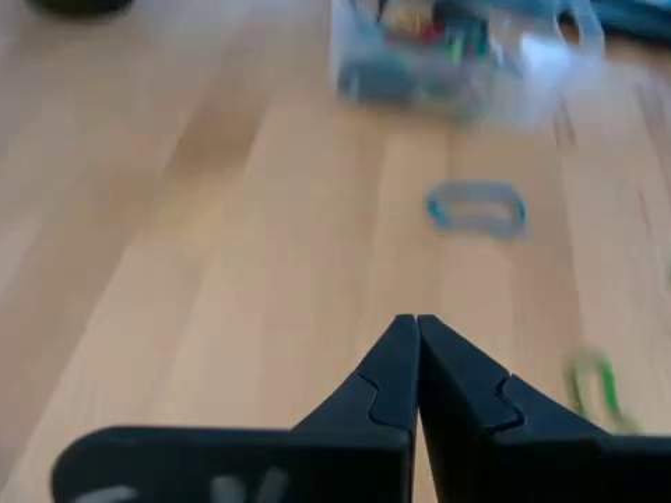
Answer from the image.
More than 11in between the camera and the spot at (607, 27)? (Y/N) Y
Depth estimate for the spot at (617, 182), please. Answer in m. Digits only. 0.359
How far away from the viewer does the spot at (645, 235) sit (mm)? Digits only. 333
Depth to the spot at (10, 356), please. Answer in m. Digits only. 0.228
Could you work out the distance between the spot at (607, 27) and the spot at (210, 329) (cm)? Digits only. 51.0
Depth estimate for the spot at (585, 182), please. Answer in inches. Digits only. 13.9
